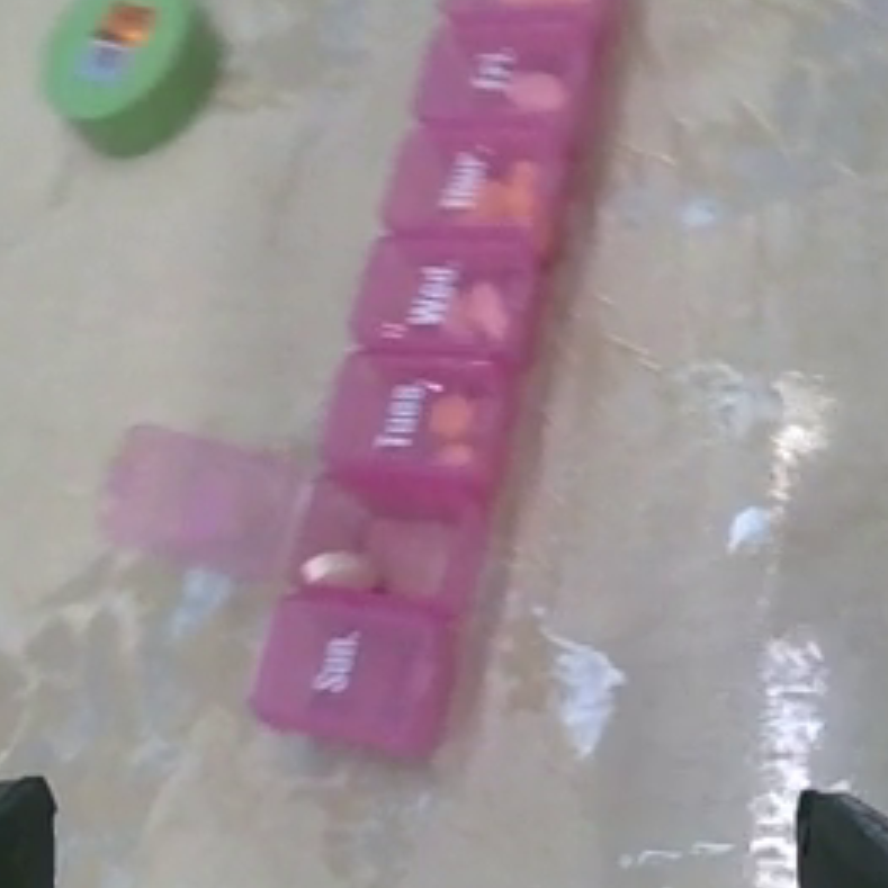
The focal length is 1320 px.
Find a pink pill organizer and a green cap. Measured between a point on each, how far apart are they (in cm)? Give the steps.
Pink pill organizer: pixel (386, 552), depth ≈ 29.2 cm
Green cap: pixel (129, 52), depth ≈ 35.7 cm
Gap in the image plane ≈ 15.8 cm
Depth gap = 35.7 - 29.2 = 6.5 cm
Total distance = √(gap in the image plane² + depth gap²) = √(15.8² + 6.5²) = 17.1 cm
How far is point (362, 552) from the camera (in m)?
0.289
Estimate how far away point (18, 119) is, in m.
0.394
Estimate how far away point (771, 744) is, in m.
0.254
